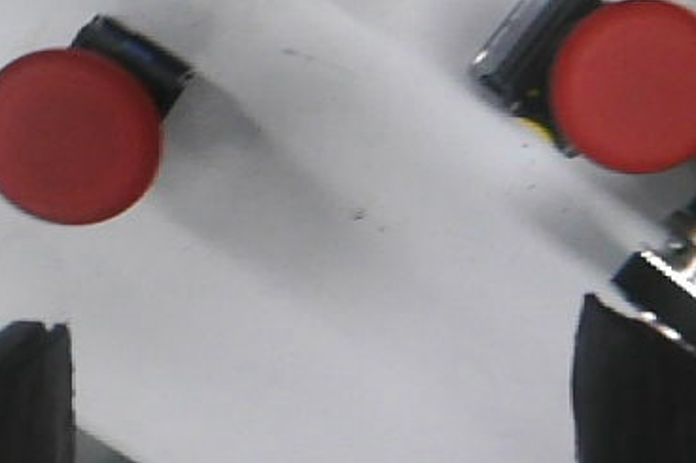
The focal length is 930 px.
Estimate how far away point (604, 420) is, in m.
0.11
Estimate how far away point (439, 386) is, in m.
0.29
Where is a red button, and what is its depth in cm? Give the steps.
Pixel: (65, 121)
Opposite edges: (67, 50), (67, 223)
Size in the image = 223 - 50 = 173 px
Actual size ≈ 3.6 cm
Depth = focal length * actual size / size in the image = 930 * 3.6 / 173 = 19.4 cm
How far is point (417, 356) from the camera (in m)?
0.29
